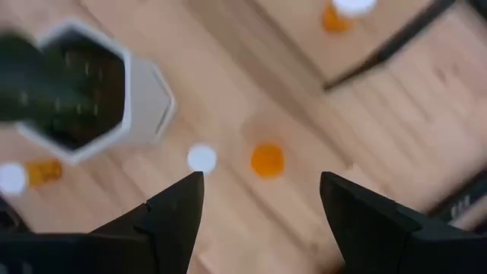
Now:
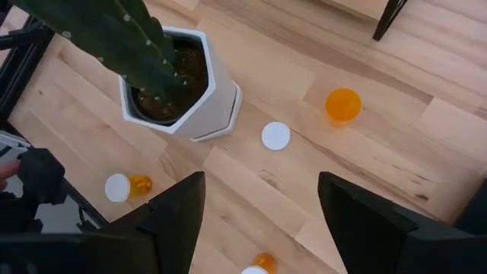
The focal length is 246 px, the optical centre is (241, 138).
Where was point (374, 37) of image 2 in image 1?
[323, 87]
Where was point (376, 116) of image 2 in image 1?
[301, 166]
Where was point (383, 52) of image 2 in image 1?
[327, 107]
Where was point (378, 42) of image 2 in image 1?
[327, 94]
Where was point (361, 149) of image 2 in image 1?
[279, 194]
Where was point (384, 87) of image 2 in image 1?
[317, 141]
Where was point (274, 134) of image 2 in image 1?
[201, 157]
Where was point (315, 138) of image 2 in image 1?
[240, 172]
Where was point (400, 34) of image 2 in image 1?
[348, 92]
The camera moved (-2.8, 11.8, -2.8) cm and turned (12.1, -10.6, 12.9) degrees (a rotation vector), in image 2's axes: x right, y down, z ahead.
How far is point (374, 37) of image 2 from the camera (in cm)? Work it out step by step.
Same point in image 1: (323, 87)
Lens distortion: small
With the camera's turn undone = (323, 87) rotated by (-12.1, 10.6, -12.9) degrees = (365, 114)
Disparity in y = 114 - 37 = 77 px
Pixels from centre = 114 - 138 = -24 px
Depth = (focal length × move down - pixels from centre × move ahead) / disparity = (246 × 11.8 - (-24) × (-2.8)) / 77 = (2902.8 - 67.2) / 77 = 2835.6 / 77 = 36.8 cm
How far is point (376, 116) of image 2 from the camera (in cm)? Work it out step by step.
Same point in image 1: (301, 166)
Lens distortion: small
With the camera's turn undone = (301, 166) rotated by (-12.1, 10.6, -12.9) degrees = (367, 203)
Disparity in y = 203 - 116 = 87 px
Pixels from centre = 203 - 138 = 65 px
Depth = (focal length × move down - pixels from centre × move ahead) / disparity = (246 × 11.8 - 65 × (-2.8)) / 87 = (2902.8 - (-182)) / 87 = 3084.8 / 87 = 35.5 cm
